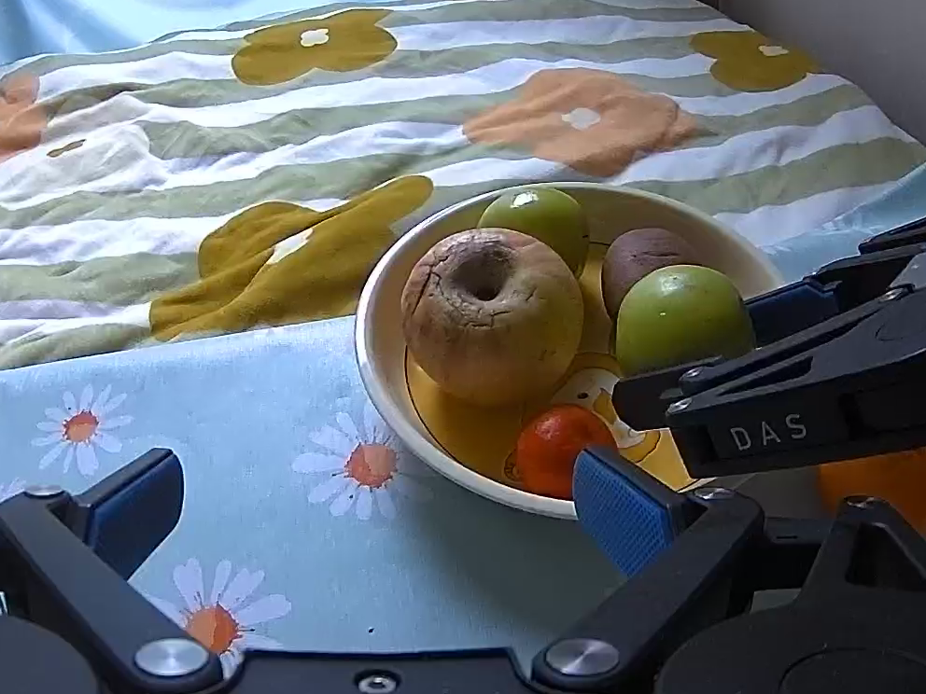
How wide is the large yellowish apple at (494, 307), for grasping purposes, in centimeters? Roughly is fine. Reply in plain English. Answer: My estimate is 7 centimetres.
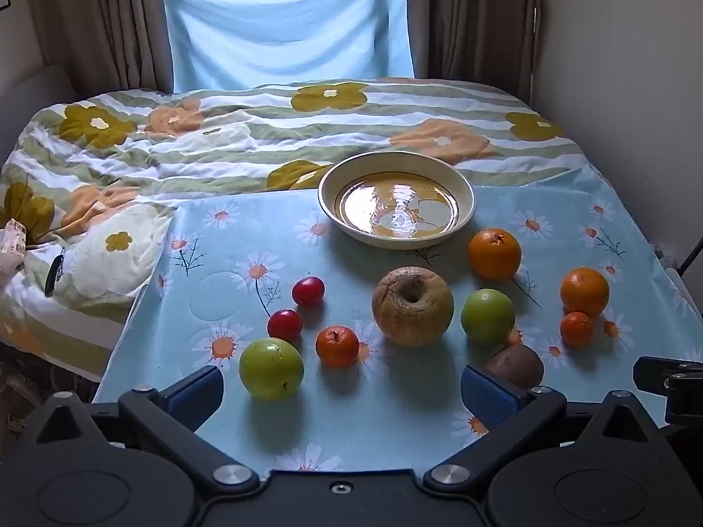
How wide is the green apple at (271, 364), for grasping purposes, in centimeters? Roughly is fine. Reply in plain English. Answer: My estimate is 5 centimetres.
